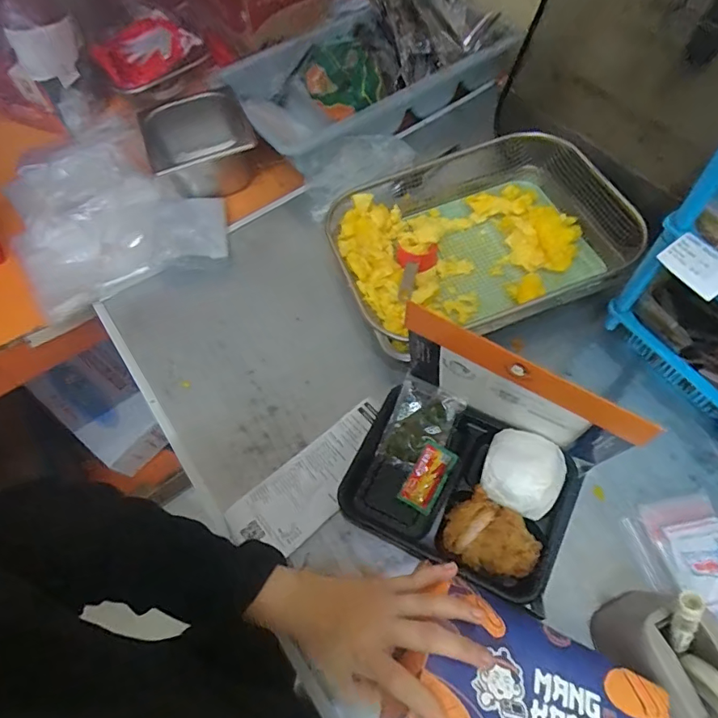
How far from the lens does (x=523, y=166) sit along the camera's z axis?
705 mm

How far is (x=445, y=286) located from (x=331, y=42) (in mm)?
426

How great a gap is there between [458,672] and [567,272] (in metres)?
0.51

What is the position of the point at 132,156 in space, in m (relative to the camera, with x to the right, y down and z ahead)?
(-0.368, -0.329, 0.783)

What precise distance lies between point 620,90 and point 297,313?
67.3 cm

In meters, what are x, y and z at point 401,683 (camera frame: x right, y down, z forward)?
(0.028, 0.217, 0.322)

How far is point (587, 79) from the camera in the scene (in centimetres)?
85.0

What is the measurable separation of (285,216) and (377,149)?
0.604ft

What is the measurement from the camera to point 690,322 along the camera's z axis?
0.59m

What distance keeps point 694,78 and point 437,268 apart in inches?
18.80

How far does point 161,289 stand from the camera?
66.9cm

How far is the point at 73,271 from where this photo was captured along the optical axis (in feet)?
2.27

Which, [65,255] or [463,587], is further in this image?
[65,255]

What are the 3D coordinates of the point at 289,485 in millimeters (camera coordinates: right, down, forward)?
(-78, 141, 537)

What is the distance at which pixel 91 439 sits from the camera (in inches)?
44.11

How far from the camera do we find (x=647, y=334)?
558 mm

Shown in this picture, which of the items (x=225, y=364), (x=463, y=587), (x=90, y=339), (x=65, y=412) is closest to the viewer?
(x=463, y=587)

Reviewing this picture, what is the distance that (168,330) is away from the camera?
0.65m

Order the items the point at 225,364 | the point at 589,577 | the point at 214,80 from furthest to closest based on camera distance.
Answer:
the point at 214,80 → the point at 225,364 → the point at 589,577

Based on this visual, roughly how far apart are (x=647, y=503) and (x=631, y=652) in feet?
0.56

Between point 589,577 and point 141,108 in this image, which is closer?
point 589,577

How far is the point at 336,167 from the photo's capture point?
76.3 centimetres

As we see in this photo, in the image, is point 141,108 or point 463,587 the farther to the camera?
point 141,108
